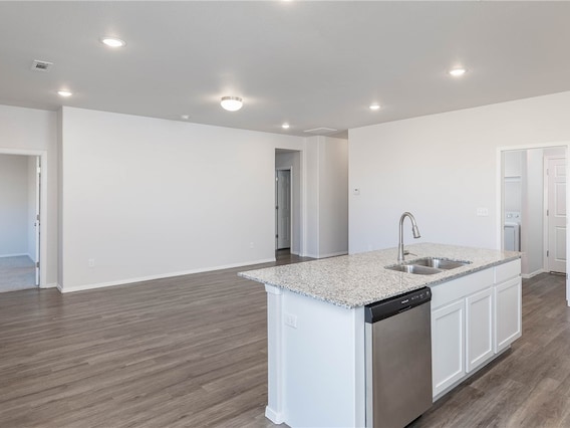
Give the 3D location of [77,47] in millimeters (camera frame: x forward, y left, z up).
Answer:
(3301, 1745, 1400)

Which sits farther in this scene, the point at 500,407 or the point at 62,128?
the point at 62,128

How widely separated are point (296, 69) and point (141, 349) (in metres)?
3.01

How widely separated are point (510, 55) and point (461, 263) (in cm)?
197

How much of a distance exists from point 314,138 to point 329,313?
6.63 m

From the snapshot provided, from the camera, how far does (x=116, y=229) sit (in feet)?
19.7

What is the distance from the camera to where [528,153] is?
621cm

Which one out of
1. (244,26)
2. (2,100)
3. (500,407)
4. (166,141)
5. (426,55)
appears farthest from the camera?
(166,141)

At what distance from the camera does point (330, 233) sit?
8.48m

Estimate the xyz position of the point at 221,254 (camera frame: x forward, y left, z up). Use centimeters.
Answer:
(719, 118, -75)

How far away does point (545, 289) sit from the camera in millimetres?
5353

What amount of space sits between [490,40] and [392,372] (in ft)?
8.89

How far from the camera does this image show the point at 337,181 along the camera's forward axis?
8.58m

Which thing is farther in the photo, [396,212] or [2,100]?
[396,212]

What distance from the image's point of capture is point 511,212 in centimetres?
652

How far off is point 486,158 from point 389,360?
4341 mm

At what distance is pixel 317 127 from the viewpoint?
704 cm

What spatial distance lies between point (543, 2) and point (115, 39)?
3.10m

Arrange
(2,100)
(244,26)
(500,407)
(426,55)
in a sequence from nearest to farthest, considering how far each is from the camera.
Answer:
1. (500,407)
2. (244,26)
3. (426,55)
4. (2,100)

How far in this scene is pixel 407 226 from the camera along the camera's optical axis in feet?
20.8

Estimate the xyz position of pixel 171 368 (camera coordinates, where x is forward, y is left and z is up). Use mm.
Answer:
(3097, 906, -1228)

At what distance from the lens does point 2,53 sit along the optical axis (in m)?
3.47
